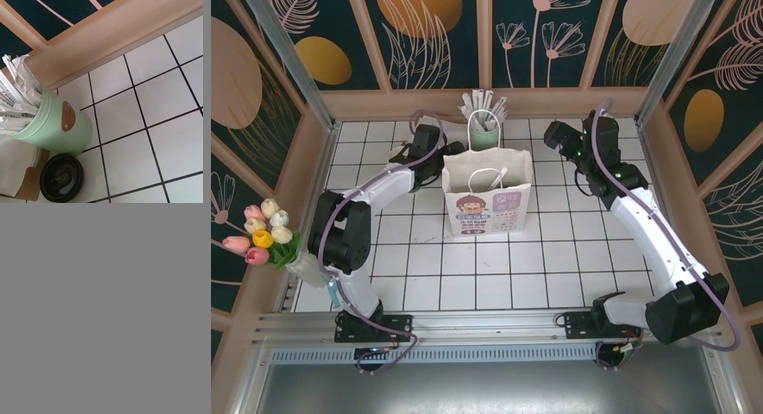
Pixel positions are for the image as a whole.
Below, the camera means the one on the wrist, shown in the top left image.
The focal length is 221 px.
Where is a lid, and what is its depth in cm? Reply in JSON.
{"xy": [62, 178], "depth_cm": 43.6}
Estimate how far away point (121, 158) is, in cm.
41.1
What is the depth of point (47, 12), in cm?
45.5
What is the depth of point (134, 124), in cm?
43.0
